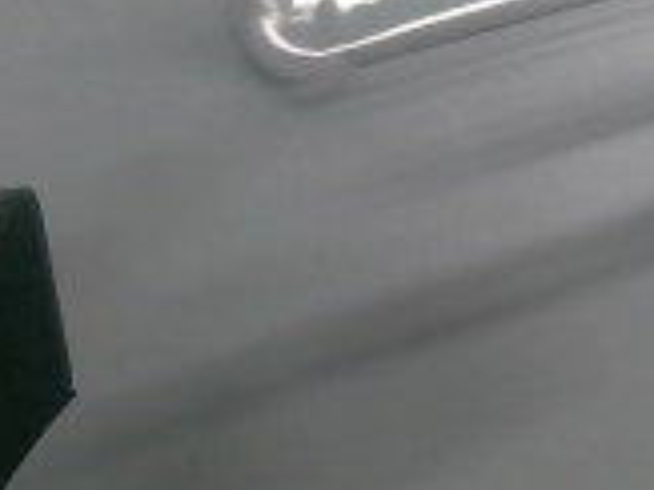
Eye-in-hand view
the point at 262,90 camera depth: 13.2 cm
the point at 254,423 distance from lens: 12.3 cm
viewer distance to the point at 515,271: 13.0 cm
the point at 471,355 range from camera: 12.7 cm
